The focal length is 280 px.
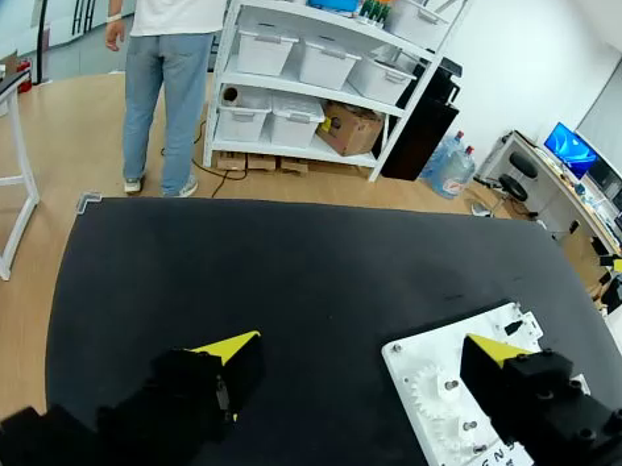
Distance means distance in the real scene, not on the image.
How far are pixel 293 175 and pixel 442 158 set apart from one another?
1131 millimetres

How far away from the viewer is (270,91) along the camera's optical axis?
1.431 metres

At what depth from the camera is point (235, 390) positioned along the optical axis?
81 mm

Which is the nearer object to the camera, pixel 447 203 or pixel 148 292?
pixel 148 292

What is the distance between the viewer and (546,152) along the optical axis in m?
2.107

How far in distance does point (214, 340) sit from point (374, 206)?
149.7 cm

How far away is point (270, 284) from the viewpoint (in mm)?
300

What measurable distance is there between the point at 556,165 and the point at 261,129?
2.778 m

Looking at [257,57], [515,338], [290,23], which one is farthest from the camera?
[290,23]

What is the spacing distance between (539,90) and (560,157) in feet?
2.637

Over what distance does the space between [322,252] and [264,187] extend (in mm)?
1180

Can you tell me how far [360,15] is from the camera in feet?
3.475

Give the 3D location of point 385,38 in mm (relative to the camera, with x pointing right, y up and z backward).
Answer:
(320, 966, -1092)

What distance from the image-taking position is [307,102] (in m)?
1.513

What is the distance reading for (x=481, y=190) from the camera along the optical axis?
2.202 m

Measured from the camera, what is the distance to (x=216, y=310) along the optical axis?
26.1 centimetres

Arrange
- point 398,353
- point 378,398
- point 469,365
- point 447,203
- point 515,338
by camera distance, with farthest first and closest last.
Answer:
point 447,203 → point 515,338 → point 398,353 → point 378,398 → point 469,365

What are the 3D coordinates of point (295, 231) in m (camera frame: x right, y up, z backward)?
(-0.020, 0.003, -0.367)

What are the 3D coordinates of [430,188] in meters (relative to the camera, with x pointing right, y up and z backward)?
(0.922, 0.352, -2.009)

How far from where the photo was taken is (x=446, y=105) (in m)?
1.514

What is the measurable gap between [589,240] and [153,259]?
2.007 metres

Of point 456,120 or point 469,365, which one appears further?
point 456,120

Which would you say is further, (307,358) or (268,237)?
(268,237)
